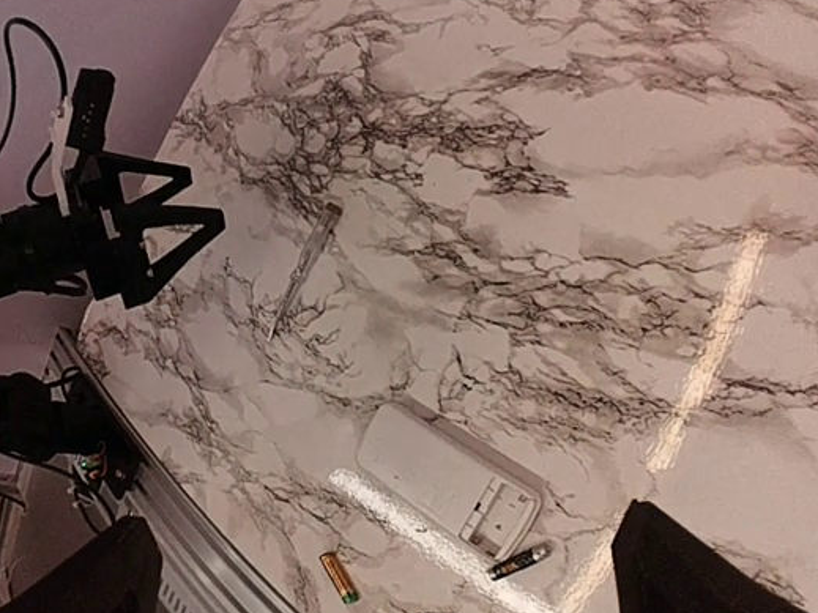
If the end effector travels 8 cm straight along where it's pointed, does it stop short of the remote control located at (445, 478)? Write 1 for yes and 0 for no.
1
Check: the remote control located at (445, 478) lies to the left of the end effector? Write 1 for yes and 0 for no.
0
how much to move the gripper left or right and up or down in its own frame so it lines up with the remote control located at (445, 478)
right 4.2 cm; down 17.9 cm
